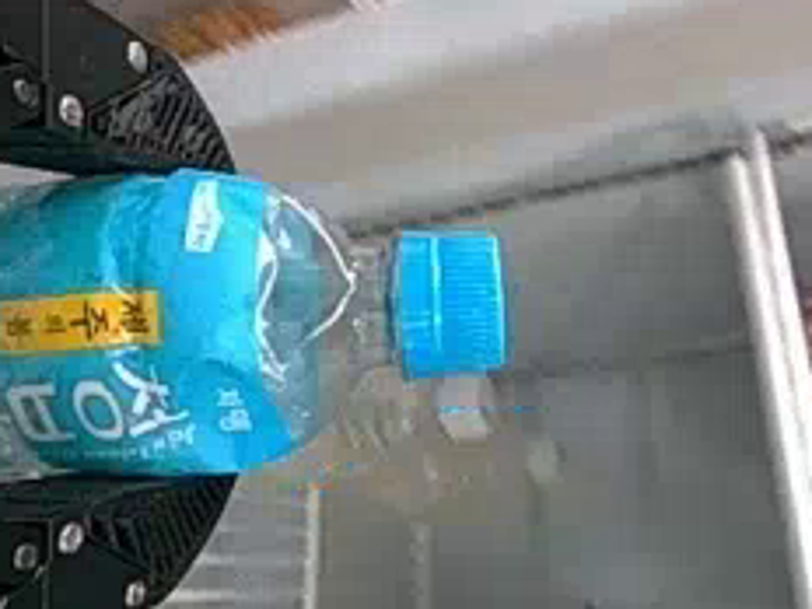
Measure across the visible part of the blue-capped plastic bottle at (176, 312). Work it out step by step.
Real span ≈ 5.8 cm
Edges: (172, 176), (181, 474)
Span in pixels = sqrt((181 - 172)^2 + (474 - 176)^2) = 298 px
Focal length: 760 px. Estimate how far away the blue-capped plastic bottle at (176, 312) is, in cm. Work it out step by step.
Distance from the camera = focal length * real span / span in pixels = 760 * 5.8 / 298 = 14.8 cm
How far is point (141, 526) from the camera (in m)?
0.14
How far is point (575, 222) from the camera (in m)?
0.36
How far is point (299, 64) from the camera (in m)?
0.28
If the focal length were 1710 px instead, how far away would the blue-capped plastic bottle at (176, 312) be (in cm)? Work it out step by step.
Distance from the camera = focal length * real span / span in pixels = 1710 * 5.8 / 298 = 33.3 cm
